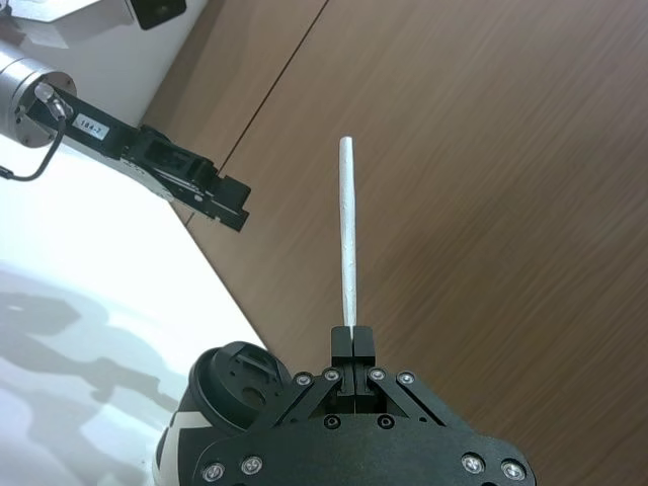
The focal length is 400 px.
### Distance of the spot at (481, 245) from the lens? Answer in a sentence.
The camera is separated from the spot at (481, 245) by 0.415 m.

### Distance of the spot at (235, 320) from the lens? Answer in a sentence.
The camera is separated from the spot at (235, 320) by 0.571 m.

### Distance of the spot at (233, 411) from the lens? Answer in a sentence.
The camera is separated from the spot at (233, 411) by 0.267 m.

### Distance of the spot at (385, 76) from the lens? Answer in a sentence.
The camera is separated from the spot at (385, 76) by 0.528 m.

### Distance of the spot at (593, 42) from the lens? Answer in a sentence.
The camera is separated from the spot at (593, 42) by 0.387 m.

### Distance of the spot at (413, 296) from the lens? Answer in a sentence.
The camera is separated from the spot at (413, 296) by 0.448 m.

